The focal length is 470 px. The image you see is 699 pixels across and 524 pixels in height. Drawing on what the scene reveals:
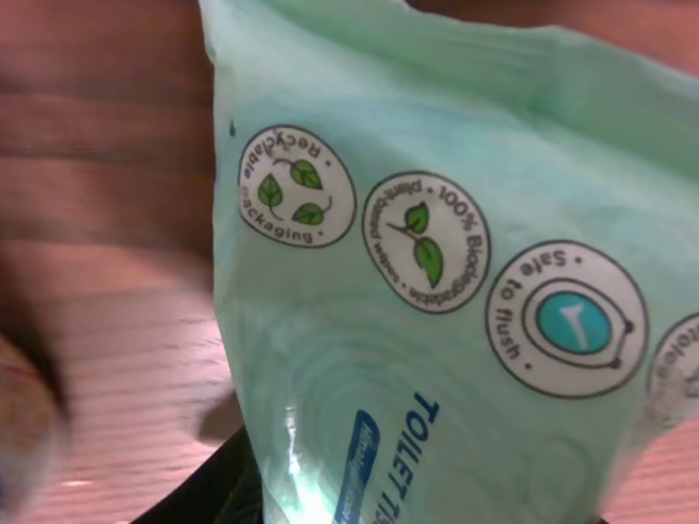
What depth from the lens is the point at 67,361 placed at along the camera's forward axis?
0.112m

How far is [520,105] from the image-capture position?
9.3cm

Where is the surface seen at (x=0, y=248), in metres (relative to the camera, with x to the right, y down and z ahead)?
(-0.074, -0.003, 0.102)

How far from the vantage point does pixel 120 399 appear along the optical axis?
11.7cm

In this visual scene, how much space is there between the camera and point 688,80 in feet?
0.306

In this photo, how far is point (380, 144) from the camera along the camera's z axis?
8.6 centimetres

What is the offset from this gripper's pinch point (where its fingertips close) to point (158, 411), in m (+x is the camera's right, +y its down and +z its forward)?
(-0.050, 0.003, 0.023)

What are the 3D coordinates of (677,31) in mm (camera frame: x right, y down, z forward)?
(66, -47, 92)

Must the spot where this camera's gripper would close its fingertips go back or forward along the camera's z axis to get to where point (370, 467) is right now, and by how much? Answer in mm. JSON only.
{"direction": "back", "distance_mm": 24}

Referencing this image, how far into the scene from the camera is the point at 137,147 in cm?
9.6

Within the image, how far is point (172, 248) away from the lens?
10.4 centimetres

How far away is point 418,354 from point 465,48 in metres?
0.058

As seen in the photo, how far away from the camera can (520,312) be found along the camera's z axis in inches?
3.00

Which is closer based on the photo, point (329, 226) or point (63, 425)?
point (329, 226)

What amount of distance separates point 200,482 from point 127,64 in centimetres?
7.5

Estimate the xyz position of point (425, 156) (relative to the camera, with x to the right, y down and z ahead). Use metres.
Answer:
(0.014, -0.019, 0.086)

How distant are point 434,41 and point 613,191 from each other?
45mm

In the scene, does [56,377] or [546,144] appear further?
[56,377]

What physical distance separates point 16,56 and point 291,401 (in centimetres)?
8.1

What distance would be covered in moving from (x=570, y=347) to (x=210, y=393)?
0.274 feet

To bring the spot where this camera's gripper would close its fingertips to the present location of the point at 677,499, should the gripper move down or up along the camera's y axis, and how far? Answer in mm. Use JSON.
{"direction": "down", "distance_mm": 39}

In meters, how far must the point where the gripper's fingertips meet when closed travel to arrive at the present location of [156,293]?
0.054

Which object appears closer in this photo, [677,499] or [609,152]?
[609,152]

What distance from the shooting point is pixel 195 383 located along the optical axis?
116 mm

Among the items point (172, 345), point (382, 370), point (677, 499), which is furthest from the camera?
point (677, 499)

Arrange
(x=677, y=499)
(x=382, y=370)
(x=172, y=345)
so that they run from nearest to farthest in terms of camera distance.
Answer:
(x=382, y=370), (x=172, y=345), (x=677, y=499)

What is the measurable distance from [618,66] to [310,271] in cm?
7.3
